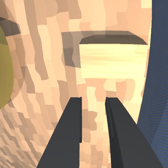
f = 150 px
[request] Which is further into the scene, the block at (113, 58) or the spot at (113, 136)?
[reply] The block at (113, 58).
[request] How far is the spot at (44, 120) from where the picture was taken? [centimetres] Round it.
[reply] 28 centimetres.
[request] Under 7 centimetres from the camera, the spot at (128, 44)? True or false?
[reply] False.
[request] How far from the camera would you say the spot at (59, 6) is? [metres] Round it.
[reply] 0.17 metres.
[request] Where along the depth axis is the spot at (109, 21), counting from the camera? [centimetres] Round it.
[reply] 17 centimetres.
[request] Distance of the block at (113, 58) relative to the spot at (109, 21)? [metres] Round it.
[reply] 0.05 metres.
